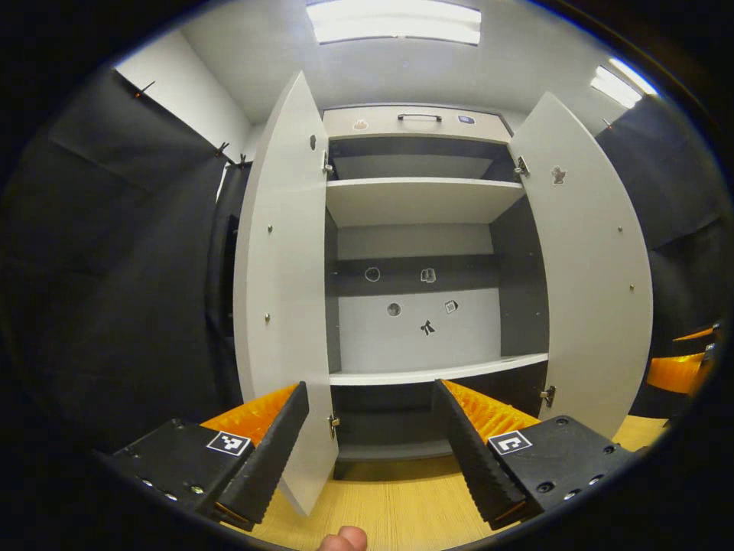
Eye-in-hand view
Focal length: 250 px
(1) What's the range from the camera to point (554, 167)?
Solution: 0.300m
(2) What's the range from the camera to point (204, 283)?
Solution: 0.775m
(3) What's the range from the camera to point (453, 222)?
Solution: 0.644m
(4) What's the range from the camera to point (462, 433)?
Solution: 0.080m
(5) What's the range from the camera to the shoe cabinet at (417, 229)?
Solution: 0.666m
(6) What's the range from the camera to point (410, 226)?
Solution: 0.668m
(7) Quick check: how far is the shoe cabinet at (417, 229) from point (462, 433)?
Solution: 0.635m
(8) distance point (554, 167) and point (204, 283)
Solution: 1.086m
